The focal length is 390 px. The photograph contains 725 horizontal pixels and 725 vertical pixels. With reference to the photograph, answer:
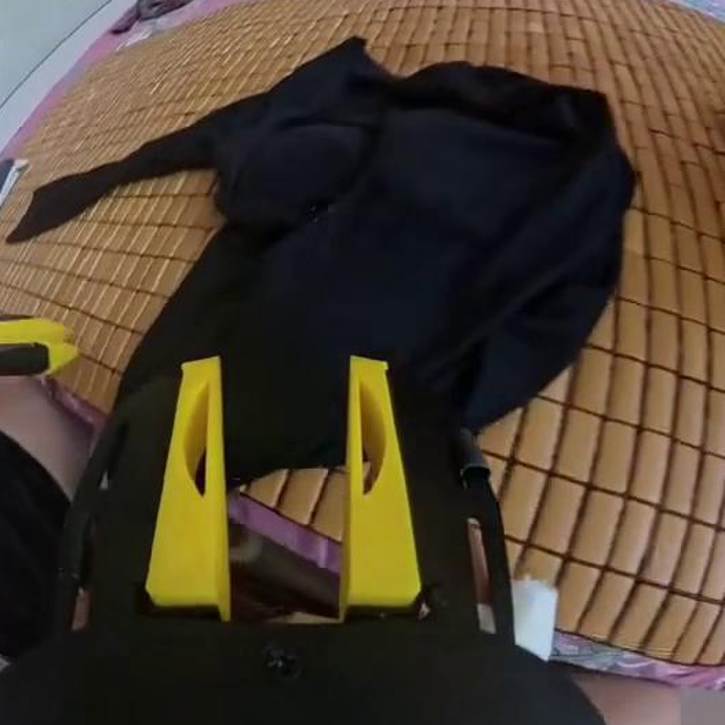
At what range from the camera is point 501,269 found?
0.353 meters

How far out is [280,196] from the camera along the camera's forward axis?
45.3 centimetres

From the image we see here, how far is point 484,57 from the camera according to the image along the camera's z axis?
0.517m

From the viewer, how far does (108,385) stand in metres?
0.440

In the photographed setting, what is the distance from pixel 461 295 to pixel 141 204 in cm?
55.2

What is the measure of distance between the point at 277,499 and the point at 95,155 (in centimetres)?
92.0

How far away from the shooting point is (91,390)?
17.48 inches

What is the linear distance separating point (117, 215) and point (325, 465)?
1.916 feet

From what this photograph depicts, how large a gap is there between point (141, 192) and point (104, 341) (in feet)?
0.983

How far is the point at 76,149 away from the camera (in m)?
0.767

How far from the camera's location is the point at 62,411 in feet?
1.794

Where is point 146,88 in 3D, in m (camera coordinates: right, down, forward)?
(-0.550, -0.756, 0.782)

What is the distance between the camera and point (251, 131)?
49.8 cm

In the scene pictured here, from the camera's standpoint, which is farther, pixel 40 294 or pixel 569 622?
pixel 40 294

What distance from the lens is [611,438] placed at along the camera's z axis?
0.304 metres

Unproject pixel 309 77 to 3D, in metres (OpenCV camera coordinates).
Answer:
(-0.068, -0.477, 0.544)

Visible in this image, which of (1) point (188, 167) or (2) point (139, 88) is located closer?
(1) point (188, 167)

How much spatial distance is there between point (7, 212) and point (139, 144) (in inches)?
23.01

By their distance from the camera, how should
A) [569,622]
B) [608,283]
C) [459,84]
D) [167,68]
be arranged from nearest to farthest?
[569,622], [608,283], [459,84], [167,68]

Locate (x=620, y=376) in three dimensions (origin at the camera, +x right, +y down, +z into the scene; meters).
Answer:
(0.238, 0.013, 0.320)

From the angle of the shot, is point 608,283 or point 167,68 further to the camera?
point 167,68

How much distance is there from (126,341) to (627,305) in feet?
1.951

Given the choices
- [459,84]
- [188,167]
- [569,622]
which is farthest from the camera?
[188,167]
